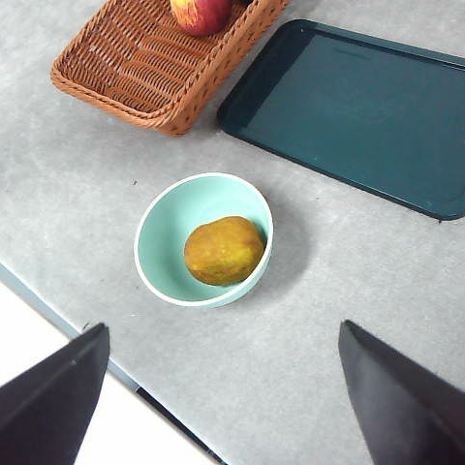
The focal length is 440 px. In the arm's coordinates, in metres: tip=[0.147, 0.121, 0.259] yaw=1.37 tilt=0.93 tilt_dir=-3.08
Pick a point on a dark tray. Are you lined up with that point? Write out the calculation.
Dark tray: at (413, 125)
Going straight down, the gripper lands at: (327, 425)
Gap right in the image ~ 0.105 m
Gap up in the image ~ 0.251 m
Image right, in the arm's axes = (cos(yaw), sin(yaw)) = (cos(1.37), sin(1.37)) = (0.199, 0.980)
Image up, in the arm's axes = (-sin(yaw), cos(yaw)) = (-0.980, 0.199)
Move = gap right * image right + gap up * image up = 0.105 * (0.199, 0.980) + 0.251 * (-0.980, 0.199) = (-0.225, 0.153) m
Goal = tip + move = (0.147, 0.121) + (-0.225, 0.153) = (-0.078, 0.274) m
Distance to move = sqrt((-0.225)**2 + 0.153**2) = 0.272 m
Lined up (within 0.02 m)? 0.272 >= 0.02, so no
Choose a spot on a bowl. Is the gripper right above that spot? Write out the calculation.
Bowl: at (200, 199)
Going straight down, the gripper lands at: (327, 425)
Gap right in the image ~ -0.093 m
Gap up in the image ~ 0.193 m
Image right, in the arm's axes = (cos(yaw), sin(yaw)) = (cos(1.37), sin(1.37)) = (0.199, 0.980)
Image up, in the arm's axes = (-sin(yaw), cos(yaw)) = (-0.980, 0.199)
Move = gap right * image right + gap up * image up = -0.093 * (0.199, 0.980) + 0.193 * (-0.980, 0.199) = (-0.208, -0.053) m
Goal = tip + move = (0.147, 0.121) + (-0.208, -0.053) = (-0.061, 0.068) m
Distance to move = sqrt((-0.208)**2 + (-0.053)**2) = 0.215 m
Lined up (within 0.02 m)? 0.215 >= 0.02, so no
